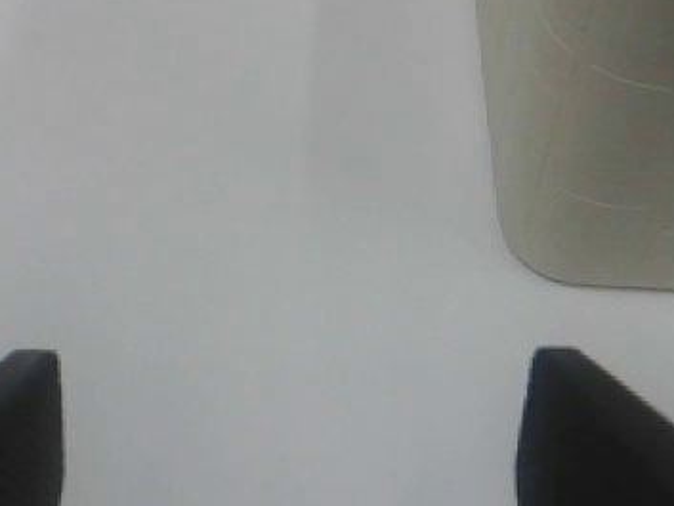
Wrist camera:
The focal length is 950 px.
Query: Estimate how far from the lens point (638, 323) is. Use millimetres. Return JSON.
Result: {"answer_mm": 410}
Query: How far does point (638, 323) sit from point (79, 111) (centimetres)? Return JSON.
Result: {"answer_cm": 27.6}
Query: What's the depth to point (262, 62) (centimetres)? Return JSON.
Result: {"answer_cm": 48.7}
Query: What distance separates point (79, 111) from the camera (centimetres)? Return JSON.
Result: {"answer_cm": 46.3}
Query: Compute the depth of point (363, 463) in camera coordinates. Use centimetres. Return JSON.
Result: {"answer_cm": 37.1}
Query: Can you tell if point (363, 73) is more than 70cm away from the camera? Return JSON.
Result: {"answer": false}
